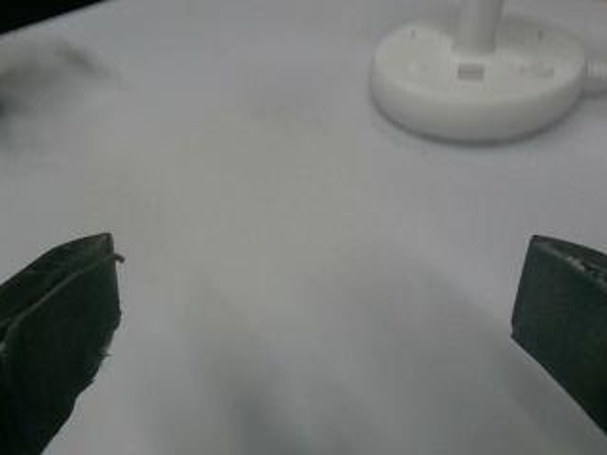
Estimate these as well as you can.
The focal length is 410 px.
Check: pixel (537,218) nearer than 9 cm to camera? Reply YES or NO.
NO
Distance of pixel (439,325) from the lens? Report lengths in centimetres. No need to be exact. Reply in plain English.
The z-distance from the camera to pixel (439,325) is 16 cm.
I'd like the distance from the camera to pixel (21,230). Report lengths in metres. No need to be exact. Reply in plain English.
Seen from the camera, pixel (21,230) lies at a depth of 0.22 m.
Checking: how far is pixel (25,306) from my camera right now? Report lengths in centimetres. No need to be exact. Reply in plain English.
Pixel (25,306) sits 6 cm from the camera.
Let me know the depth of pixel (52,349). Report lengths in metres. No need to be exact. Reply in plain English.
From the lens, pixel (52,349) is about 0.06 m away.
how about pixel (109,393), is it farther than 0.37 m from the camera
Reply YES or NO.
NO
